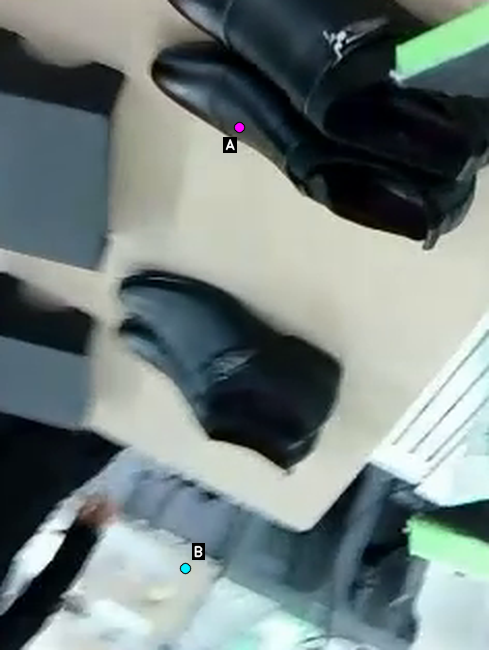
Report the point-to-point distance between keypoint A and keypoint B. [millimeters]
The distance from keypoint A to keypoint B is 1658mm.
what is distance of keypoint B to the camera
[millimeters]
The distance between the lens and keypoint B is 1992mm.
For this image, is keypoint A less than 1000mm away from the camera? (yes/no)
yes
